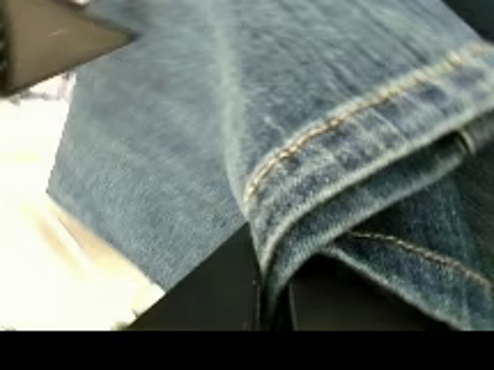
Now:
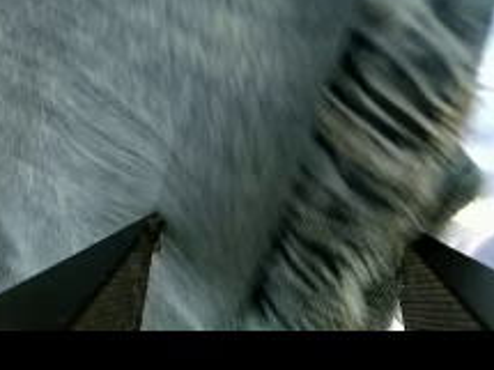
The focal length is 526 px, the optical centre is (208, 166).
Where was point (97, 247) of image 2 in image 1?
on the gripper
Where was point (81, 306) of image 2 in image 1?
on the gripper
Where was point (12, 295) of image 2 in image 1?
on the gripper
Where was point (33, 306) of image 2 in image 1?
on the gripper
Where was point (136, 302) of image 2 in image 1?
on the gripper
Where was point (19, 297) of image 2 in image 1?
on the gripper
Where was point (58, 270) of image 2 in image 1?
on the gripper
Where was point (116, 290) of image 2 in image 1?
on the gripper
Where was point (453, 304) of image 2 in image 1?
on the gripper
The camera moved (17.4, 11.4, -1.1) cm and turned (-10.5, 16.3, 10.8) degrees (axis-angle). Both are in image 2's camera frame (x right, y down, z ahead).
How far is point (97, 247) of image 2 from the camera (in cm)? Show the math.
Same point in image 1: it moves with the camera, so can't triangulate
Estimated depth ≈ 13.7 cm
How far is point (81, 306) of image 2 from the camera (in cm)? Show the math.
Same point in image 1: it moves with the camera, so can't triangulate
Estimated depth ≈ 11.2 cm
